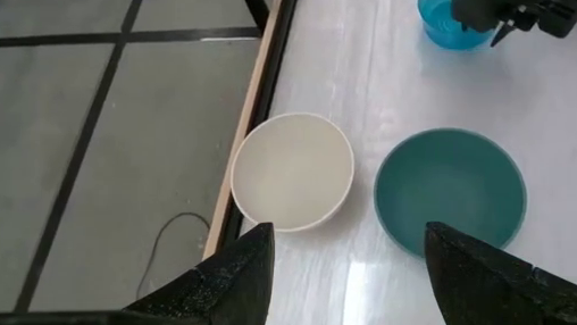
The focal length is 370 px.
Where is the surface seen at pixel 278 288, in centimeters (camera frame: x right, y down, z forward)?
(-1.1, 15.9, 46.2)

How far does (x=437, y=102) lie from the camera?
496 millimetres

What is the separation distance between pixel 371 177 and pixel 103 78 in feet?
6.74

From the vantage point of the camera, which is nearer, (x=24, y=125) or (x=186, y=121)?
(x=186, y=121)

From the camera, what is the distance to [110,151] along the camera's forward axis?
6.219 ft

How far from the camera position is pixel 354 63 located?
0.56 metres

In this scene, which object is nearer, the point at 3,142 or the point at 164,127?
the point at 164,127

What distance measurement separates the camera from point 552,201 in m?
0.40

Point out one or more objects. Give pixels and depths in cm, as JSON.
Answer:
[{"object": "cream bowl", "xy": [293, 172], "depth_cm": 49.5}, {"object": "teal bowl", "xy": [450, 189], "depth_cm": 43.4}]

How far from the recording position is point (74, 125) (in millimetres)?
2049

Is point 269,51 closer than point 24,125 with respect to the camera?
Yes

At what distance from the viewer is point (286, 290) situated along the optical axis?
1.503 feet

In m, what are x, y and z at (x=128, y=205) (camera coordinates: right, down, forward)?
(-0.725, 0.197, 1.730)

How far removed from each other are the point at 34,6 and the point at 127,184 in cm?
171.5

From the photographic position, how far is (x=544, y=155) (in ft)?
1.40

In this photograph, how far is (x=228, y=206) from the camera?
0.51 m

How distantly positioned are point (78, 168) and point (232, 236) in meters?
1.72

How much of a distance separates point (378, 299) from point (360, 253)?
5.8 centimetres
